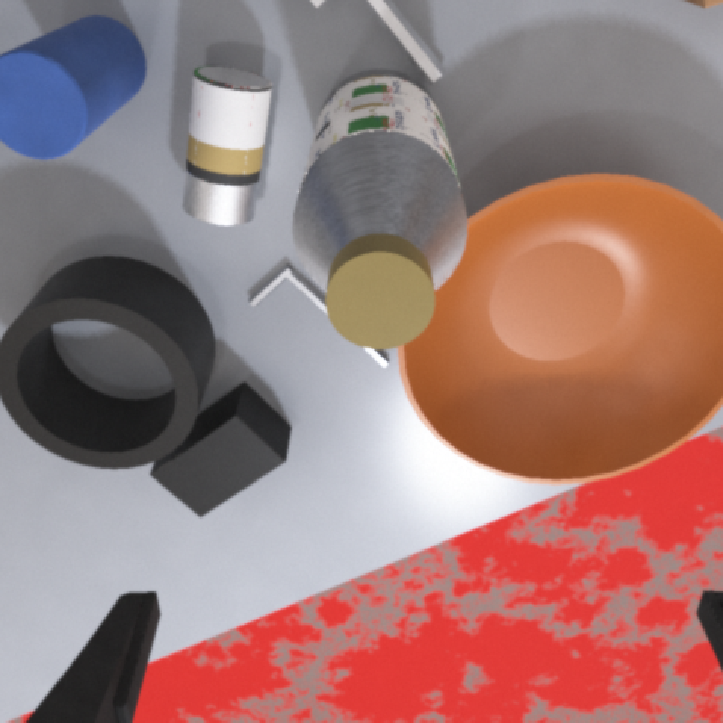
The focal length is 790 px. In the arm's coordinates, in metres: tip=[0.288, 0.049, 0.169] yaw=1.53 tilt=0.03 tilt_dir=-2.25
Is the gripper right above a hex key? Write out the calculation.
Hex key: at (398, 34)
Where the gripper would land: (405, 268)
Error right in the image ≈ 0.001 m
Error up in the image ≈ 0.034 m
Image right, in the arm's axes = (cos(yaw), sin(yaw)) = (cos(1.53), sin(1.53)) = (0.041, 0.999)
Image up, in the arm's axes = (-sin(yaw), cos(yaw)) = (-0.999, 0.041)
Move = error right × image right + error up × image up = 0.001 × (0.041, 0.999) + 0.034 × (-0.999, 0.041) = (-0.034, 0.002) m
Goal = tip + move = (0.288, 0.049) + (-0.034, 0.002) = (0.254, 0.051) m
Length of the move = √((-0.034)² + 0.002²) = 0.034 m
Lined up (within 0.02 m)? 0.034 ≥ 0.02, so no
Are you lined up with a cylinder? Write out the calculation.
Cylinder: at (61, 85)
Where the gripper would land: (405, 268)
Error right in the image ≈ -0.116 m
Error up in the image ≈ 0.029 m
Image right, in the arm's axes = (cos(yaw), sin(yaw)) = (cos(1.53), sin(1.53)) = (0.041, 0.999)
Image up, in the arm's axes = (-sin(yaw), cos(yaw)) = (-0.999, 0.041)
Move = error right × image right + error up × image up = -0.116 × (0.041, 0.999) + 0.029 × (-0.999, 0.041) = (-0.034, -0.115) m
Goal = tip + move = (0.288, 0.049) + (-0.034, -0.115) = (0.254, -0.066) m
Length of the move = √((-0.034)² + (-0.115)²) = 0.120 m
Lined up (within 0.02 m)? 0.120 ≥ 0.02, so no
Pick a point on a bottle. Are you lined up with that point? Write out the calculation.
Bottle: at (380, 207)
Where the gripper would land: (405, 268)
Error right in the image ≈ -0.006 m
Error up in the image ≈ 0.007 m
Image right, in the arm's axes = (cos(yaw), sin(yaw)) = (cos(1.53), sin(1.53)) = (0.041, 0.999)
Image up, in the arm's axes = (-sin(yaw), cos(yaw)) = (-0.999, 0.041)
Move = error right × image right + error up × image up = -0.006 × (0.041, 0.999) + 0.007 × (-0.999, 0.041) = (-0.007, -0.006) m
Goal = tip + move = (0.288, 0.049) + (-0.007, -0.006) = (0.281, 0.043) m
Length of the move = √((-0.007)² + (-0.006)²) = 0.009 m
Lined up (within 0.02 m)? 0.009 < 0.02, so yes
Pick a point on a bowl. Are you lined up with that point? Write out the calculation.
Bowl: at (584, 330)
Where the gripper would land: (405, 268)
Error right in the image ≈ 0.100 m
Error up in the image ≈ -0.109 m
Image right, in the arm's axes = (cos(yaw), sin(yaw)) = (cos(1.53), sin(1.53)) = (0.041, 0.999)
Image up, in the arm's axes = (-sin(yaw), cos(yaw)) = (-0.999, 0.041)
Move = error right × image right + error up × image up = 0.100 × (0.041, 0.999) + (-0.109) × (-0.999, 0.041) = (0.113, 0.095) m
Goal = tip + move = (0.288, 0.049) + (0.113, 0.095) = (0.401, 0.144) m
Length of the move = √(0.113² + 0.095²) = 0.148 m
Lined up (within 0.02 m)? 0.148 ≥ 0.02, so no
